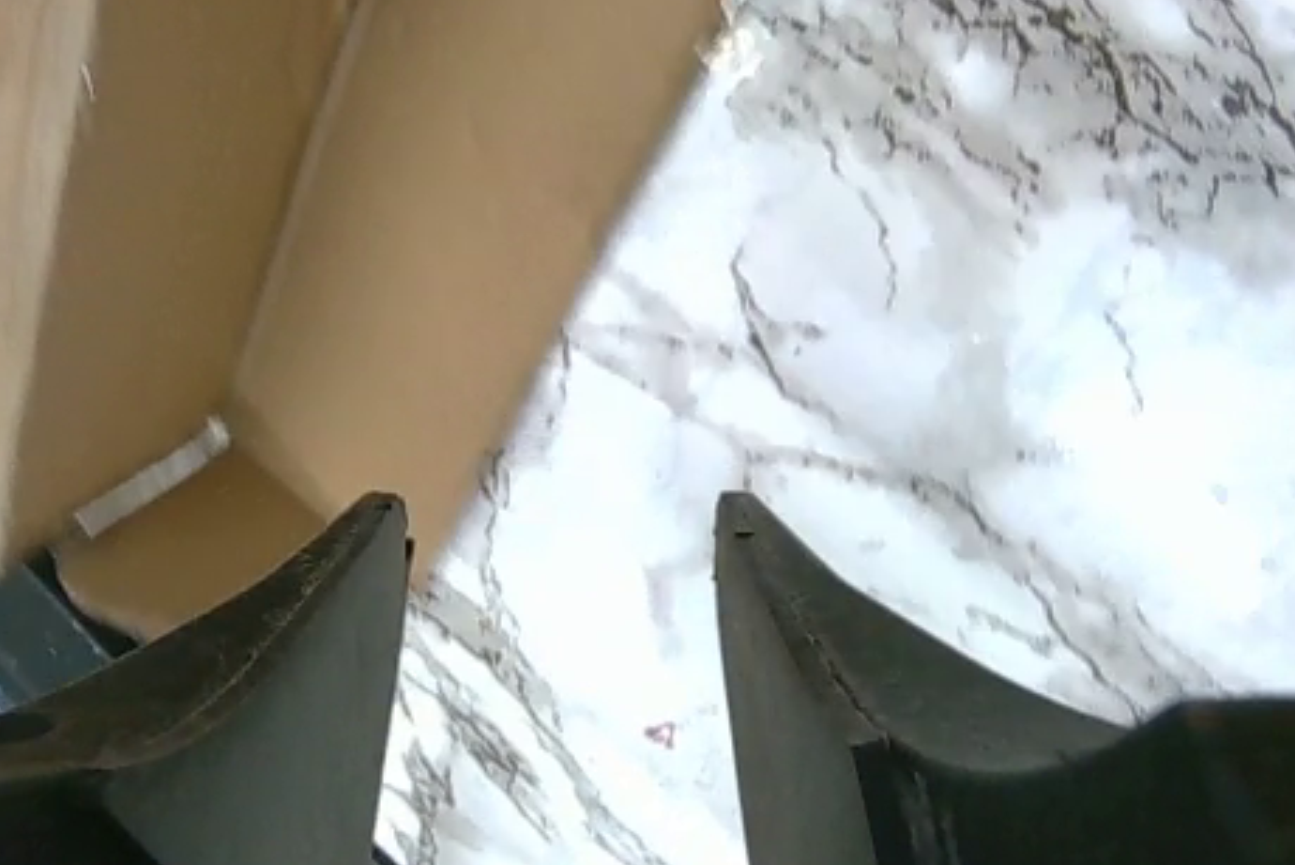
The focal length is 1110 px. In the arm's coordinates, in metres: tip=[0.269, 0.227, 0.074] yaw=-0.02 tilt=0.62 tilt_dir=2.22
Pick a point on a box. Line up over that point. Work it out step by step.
Box: pixel (198, 63)
Spot straight below the gripper: (708, 357)
Offset right in the picture ≈ -0.073 m
Offset up in the picture ≈ 0.054 m
Picture right, in the arm's axes = (cos(yaw), sin(yaw)) = (cos(-0.02), sin(-0.02)) = (1.000, -0.020)
Picture up, in the arm's axes = (-sin(yaw), cos(yaw)) = (0.020, 1.000)
Move = offset right × picture right + offset up × picture up = -0.073 × (1.000, -0.020) + 0.054 × (0.020, 1.000) = (-0.072, 0.055) m
Target = tip + move = (0.269, 0.227) + (-0.072, 0.055) = (0.197, 0.282) m
Length of the move = √((-0.072)² + 0.055²) = 0.091 m
Lined up already (within 0.02 m)? 0.091 ≥ 0.02, so no
